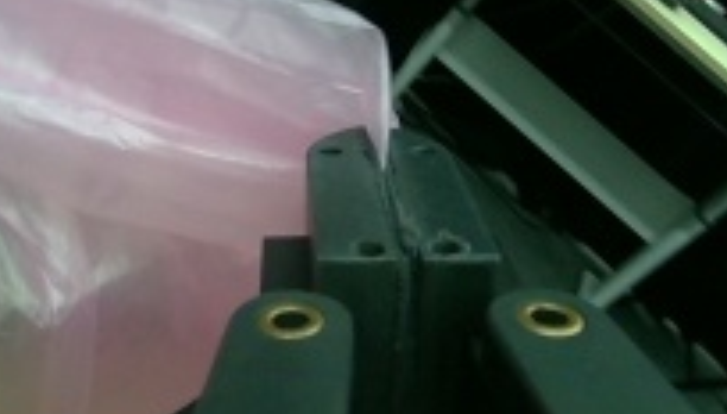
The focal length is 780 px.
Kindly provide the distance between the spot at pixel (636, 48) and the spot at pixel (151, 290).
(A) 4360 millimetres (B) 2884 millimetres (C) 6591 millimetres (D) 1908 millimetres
D
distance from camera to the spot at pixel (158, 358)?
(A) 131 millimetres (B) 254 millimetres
A
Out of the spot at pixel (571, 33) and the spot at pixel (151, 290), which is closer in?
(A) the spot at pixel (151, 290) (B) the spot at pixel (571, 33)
A
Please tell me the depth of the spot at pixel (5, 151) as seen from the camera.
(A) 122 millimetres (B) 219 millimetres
A
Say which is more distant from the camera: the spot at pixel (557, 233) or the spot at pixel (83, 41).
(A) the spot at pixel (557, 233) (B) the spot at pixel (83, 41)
A
